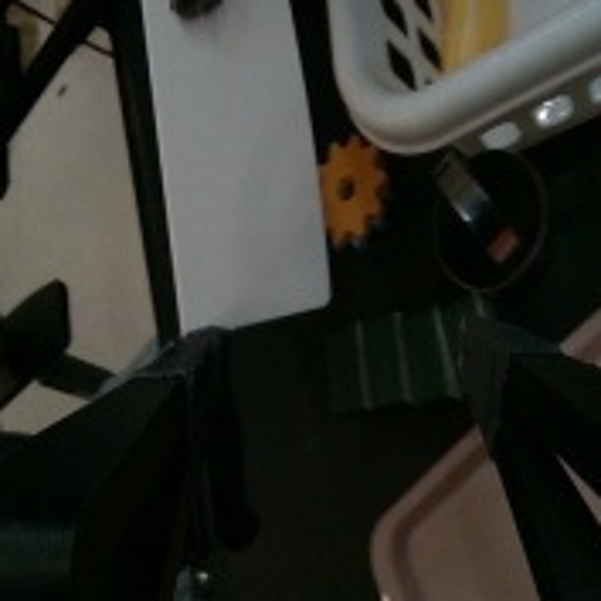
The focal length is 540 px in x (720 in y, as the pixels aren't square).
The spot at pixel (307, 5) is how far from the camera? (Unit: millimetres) Approximately 434 millimetres
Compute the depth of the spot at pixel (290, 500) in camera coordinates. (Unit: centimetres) Approximately 36.2 centimetres
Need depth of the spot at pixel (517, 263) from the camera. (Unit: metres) Approximately 0.271 metres
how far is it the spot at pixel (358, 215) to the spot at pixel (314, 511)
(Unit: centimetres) Approximately 14.7 centimetres
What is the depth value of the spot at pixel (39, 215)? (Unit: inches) Approximately 79.4 inches
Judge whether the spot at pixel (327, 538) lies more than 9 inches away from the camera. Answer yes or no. Yes
